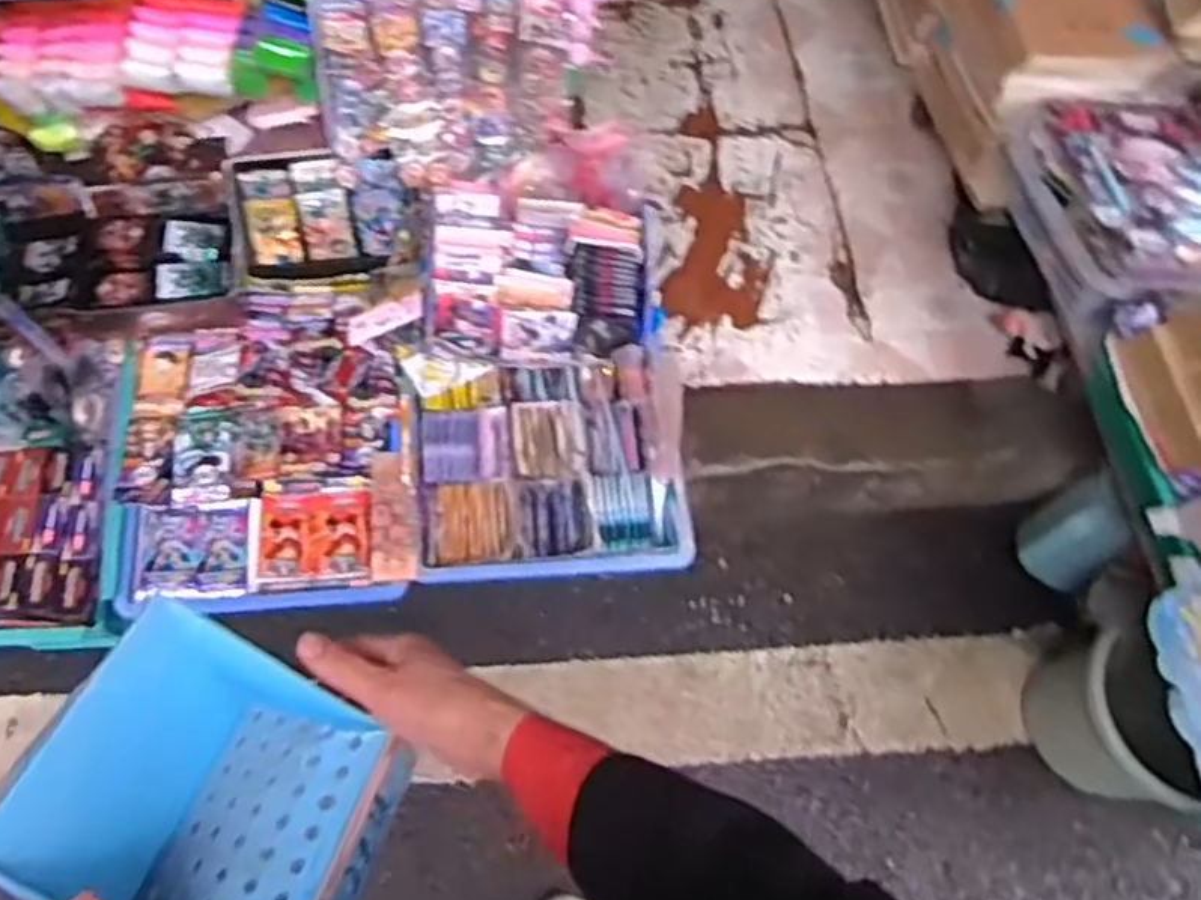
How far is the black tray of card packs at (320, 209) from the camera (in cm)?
127.8
